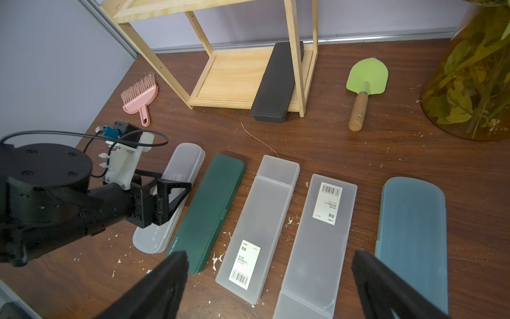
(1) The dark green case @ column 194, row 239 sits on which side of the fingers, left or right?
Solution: left
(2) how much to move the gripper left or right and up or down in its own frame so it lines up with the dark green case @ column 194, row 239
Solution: left by 124 millimetres, down by 171 millimetres
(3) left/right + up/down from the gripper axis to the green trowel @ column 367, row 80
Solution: right by 213 millimetres, up by 60 millimetres
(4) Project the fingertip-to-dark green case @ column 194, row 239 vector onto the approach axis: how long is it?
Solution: around 161 millimetres
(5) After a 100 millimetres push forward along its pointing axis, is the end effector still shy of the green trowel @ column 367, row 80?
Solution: yep
